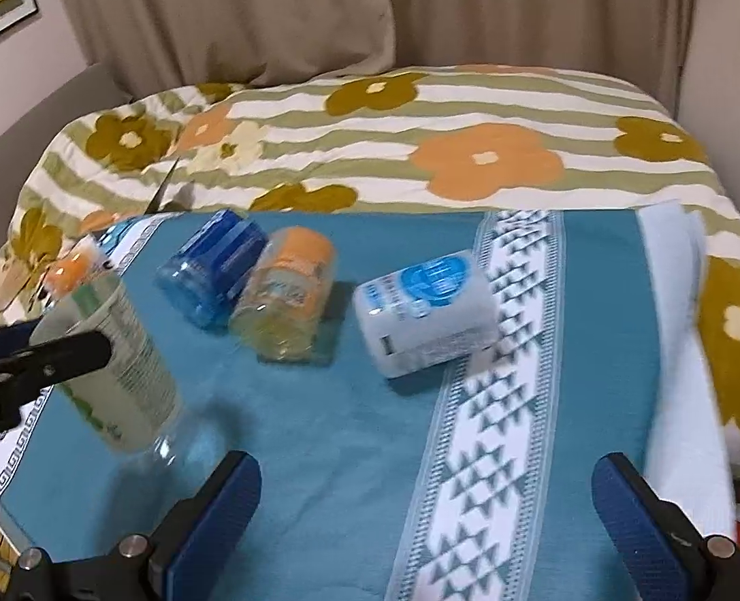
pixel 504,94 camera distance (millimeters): 890
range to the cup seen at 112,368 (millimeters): 180
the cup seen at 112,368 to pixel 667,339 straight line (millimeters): 323
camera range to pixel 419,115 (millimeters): 888
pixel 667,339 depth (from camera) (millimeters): 219
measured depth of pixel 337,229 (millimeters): 383
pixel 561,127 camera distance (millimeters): 766
